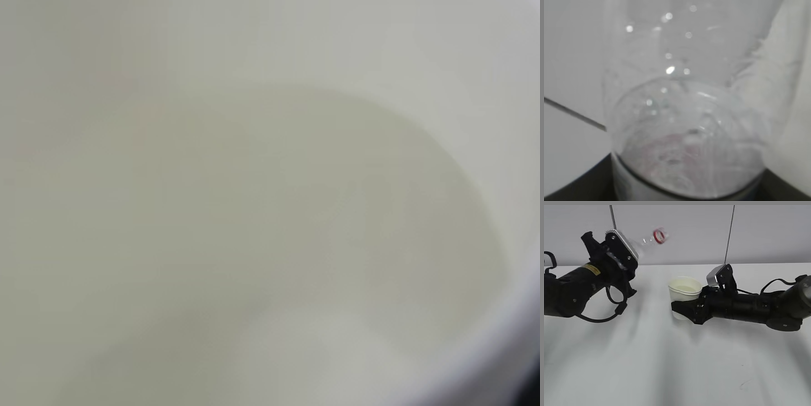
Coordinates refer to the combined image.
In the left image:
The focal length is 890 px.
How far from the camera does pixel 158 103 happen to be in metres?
0.13

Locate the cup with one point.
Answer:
(195, 270)

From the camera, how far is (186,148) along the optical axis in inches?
5.22

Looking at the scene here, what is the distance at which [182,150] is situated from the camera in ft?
0.44

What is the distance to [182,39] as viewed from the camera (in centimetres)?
12.2

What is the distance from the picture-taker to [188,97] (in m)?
0.13

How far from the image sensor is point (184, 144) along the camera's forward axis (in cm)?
13.2

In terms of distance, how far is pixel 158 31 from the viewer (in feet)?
0.40

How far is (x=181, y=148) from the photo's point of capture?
5.22 inches
